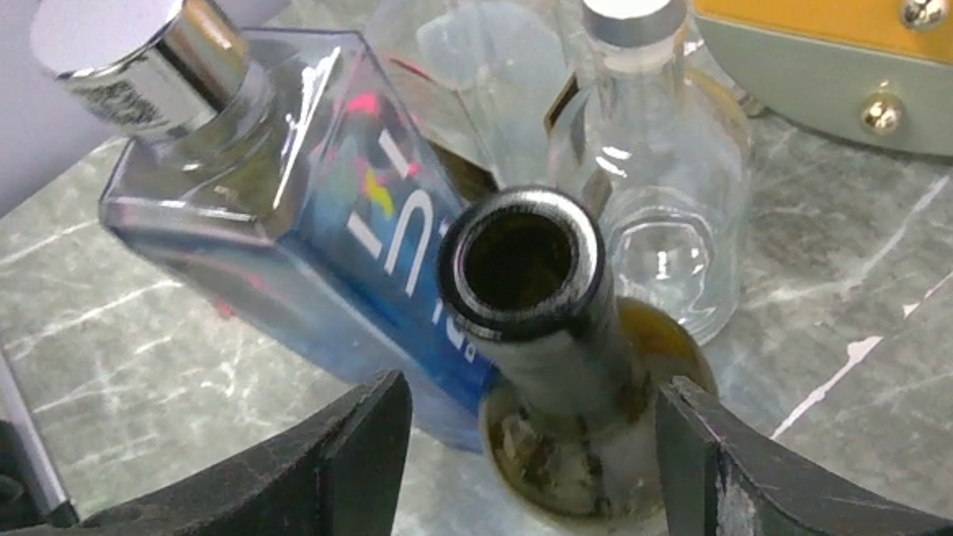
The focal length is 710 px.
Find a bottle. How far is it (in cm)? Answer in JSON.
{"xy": [587, 347], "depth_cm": 12.9}
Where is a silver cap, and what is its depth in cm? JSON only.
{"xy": [139, 44], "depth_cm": 12.9}
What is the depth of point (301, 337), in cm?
22.1
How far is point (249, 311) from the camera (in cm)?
20.4
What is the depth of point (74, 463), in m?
0.453
